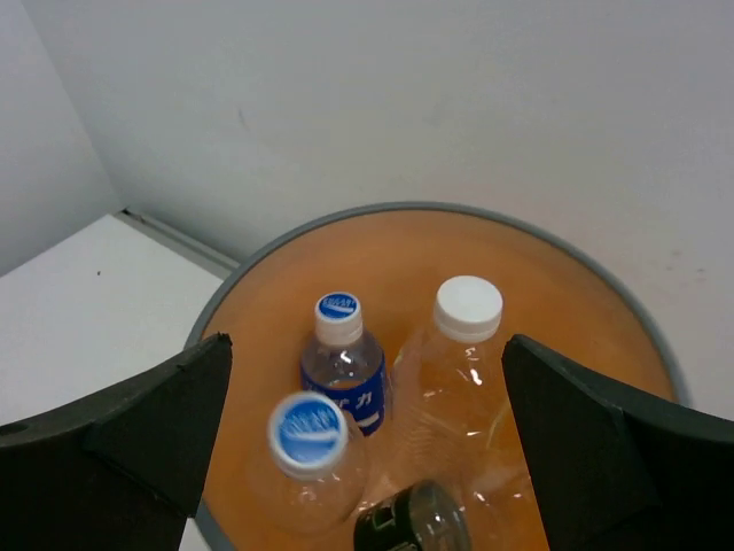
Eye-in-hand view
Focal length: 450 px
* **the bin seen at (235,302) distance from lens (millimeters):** 255
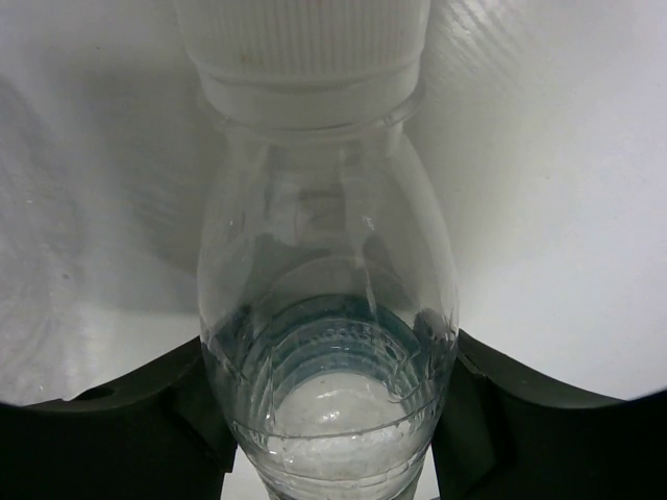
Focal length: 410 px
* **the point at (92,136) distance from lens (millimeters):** 98
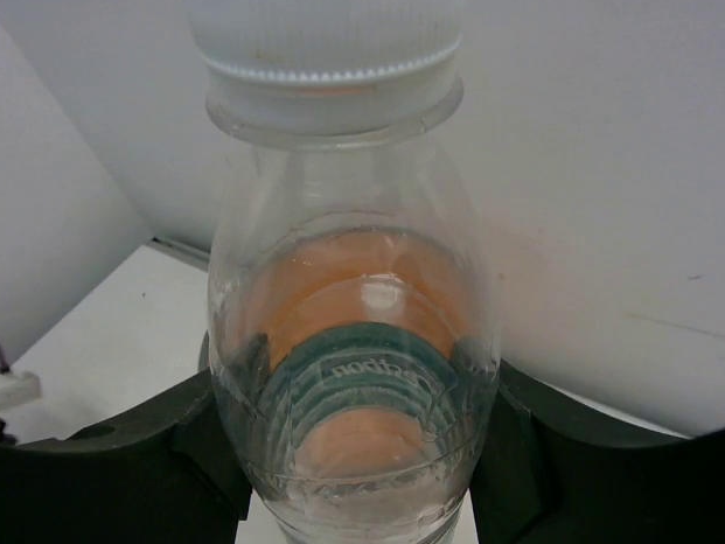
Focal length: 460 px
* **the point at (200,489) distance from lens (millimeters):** 87
